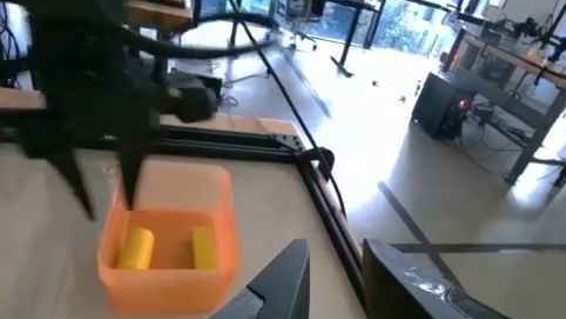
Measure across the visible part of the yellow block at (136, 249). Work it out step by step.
Actual span ~ 2.9 cm
Edges: (123, 247), (152, 253)
Apparent span = sqrt((152 - 123)**2 + (253 - 247)**2) = 30 px
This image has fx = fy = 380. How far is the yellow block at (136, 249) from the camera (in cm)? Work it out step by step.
Depth = focal length * actual span / apparent span = 380 * 2.9 / 30 = 36.7 cm
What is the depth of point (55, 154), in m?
0.26
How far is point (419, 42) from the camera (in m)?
4.51
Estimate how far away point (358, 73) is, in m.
4.41
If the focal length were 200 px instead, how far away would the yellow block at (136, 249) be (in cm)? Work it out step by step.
Depth = focal length * actual span / apparent span = 200 * 2.9 / 30 = 19.3 cm
